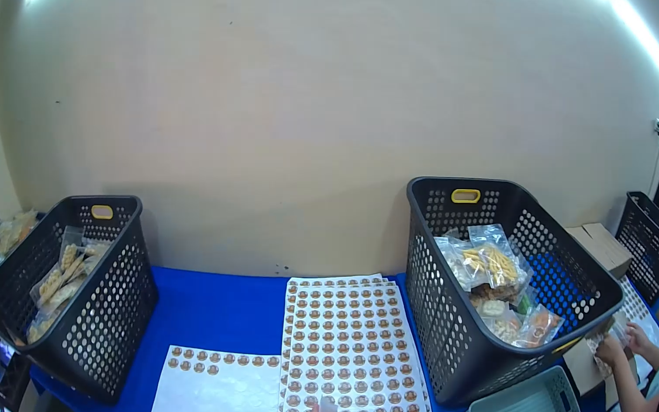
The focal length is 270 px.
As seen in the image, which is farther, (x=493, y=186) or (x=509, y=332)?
(x=493, y=186)

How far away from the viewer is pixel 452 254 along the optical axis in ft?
2.273

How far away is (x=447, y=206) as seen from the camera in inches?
28.72

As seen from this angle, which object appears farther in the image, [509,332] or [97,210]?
[97,210]

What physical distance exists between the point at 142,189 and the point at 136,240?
0.674 feet

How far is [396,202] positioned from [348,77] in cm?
36.8

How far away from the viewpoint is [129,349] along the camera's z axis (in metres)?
0.473

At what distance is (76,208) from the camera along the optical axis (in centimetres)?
60.0

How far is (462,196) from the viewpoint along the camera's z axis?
2.352ft

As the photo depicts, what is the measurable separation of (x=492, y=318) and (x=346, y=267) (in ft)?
1.552

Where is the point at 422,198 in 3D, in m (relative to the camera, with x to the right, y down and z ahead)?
(0.256, -0.019, 0.707)

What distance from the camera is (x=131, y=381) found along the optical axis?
0.448 m

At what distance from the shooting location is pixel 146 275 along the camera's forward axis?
615mm

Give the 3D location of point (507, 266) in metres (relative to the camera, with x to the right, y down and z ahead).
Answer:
(0.511, 0.176, 0.630)

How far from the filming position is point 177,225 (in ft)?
2.473

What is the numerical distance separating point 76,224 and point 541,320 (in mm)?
1416

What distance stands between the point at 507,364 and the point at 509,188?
0.563 metres

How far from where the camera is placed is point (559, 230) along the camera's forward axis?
0.522 metres

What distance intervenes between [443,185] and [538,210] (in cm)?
31.9

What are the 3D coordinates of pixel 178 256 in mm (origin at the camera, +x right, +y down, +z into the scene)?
(-519, 180, 810)
